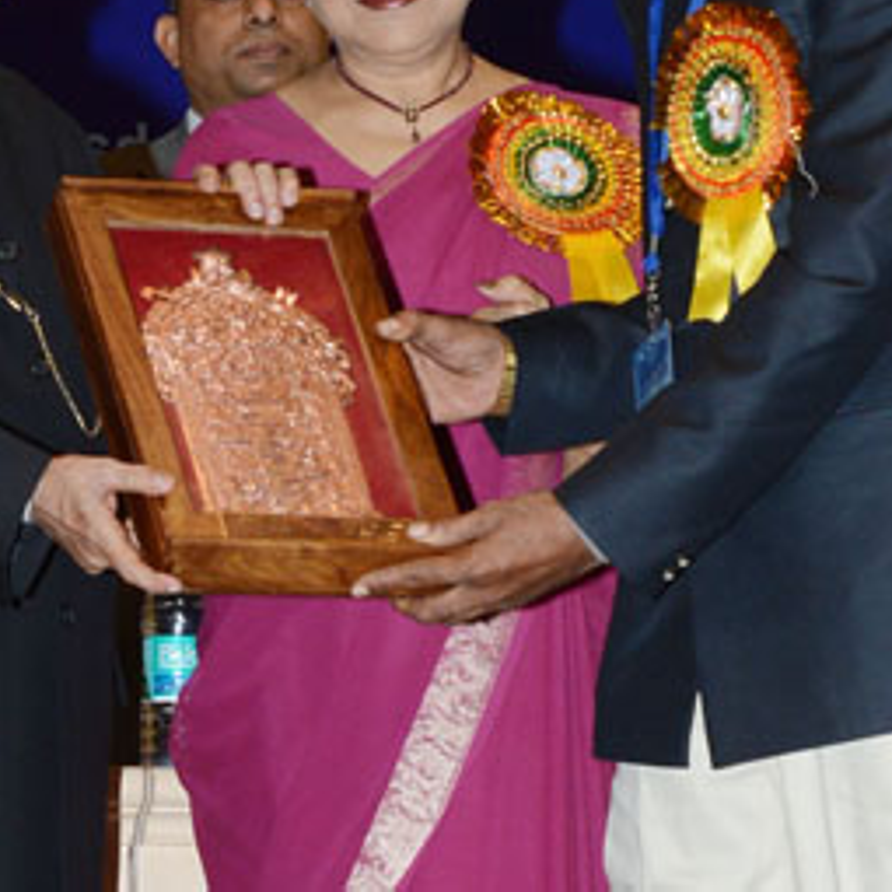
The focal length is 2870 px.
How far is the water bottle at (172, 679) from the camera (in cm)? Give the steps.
Endpoints: (172, 595), (161, 765)
True size ≈ 23.1 cm
Size in the image = sqrt((172 - 161)^2 + (765 - 595)^2) = 170 px
Distance from the camera = focal length * true size / size in the image = 2870 * 23.1 / 170 = 390.0 cm
